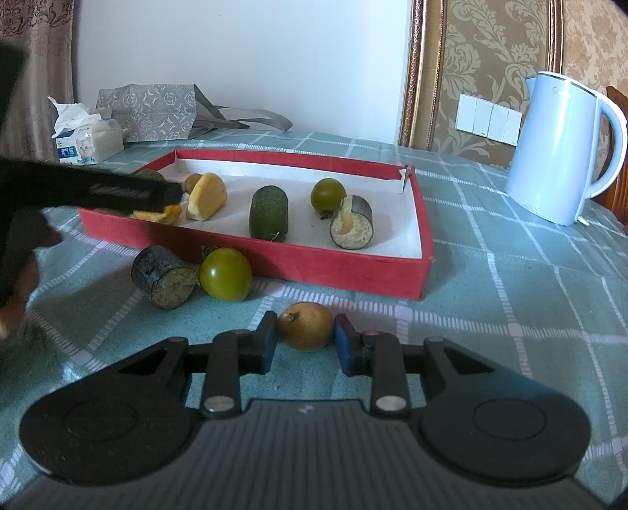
distance from camera to the brown kiwi at (306, 325) (inches) ... 5.3
distance from camera to the checked tablecloth at (510, 313) (inches) ... 7.2
distance from camera to the surface at (338, 159) (inches) ... 13.4
distance from camera to the surface at (176, 17) (inches) ... 25.2
distance from camera to the surface at (531, 113) (inches) ... 13.0
distance from camera to the surface at (387, 408) (inches) ... 2.2
the surface at (331, 381) depth (from camera) (inches) ... 5.6
